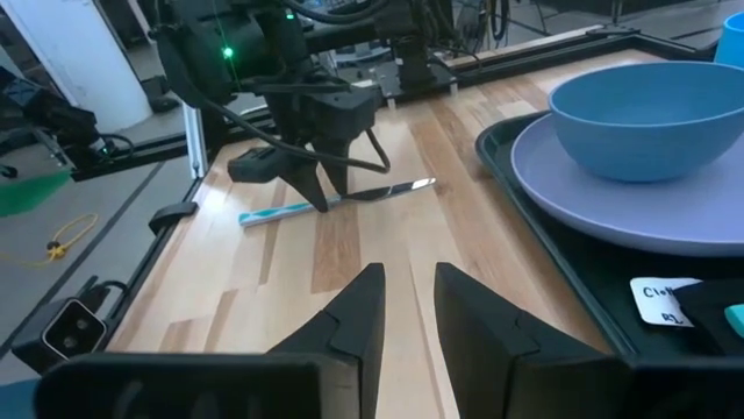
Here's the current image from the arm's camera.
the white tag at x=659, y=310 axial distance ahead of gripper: 106 mm
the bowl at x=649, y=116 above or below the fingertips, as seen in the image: above
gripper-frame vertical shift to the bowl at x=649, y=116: 13 mm up
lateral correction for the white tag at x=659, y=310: right
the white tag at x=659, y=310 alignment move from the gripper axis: 173 mm right, 88 mm down
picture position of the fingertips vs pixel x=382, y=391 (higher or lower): higher
